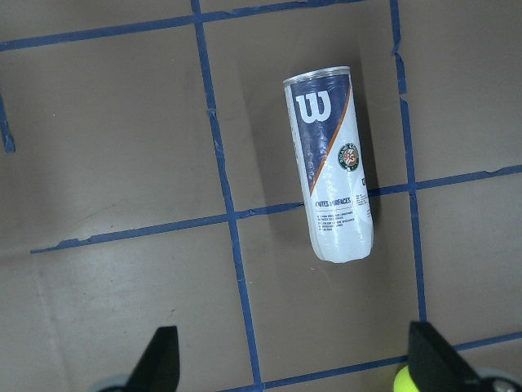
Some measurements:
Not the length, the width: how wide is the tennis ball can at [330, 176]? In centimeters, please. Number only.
7.0
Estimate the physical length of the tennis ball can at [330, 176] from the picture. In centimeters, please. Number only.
21.3
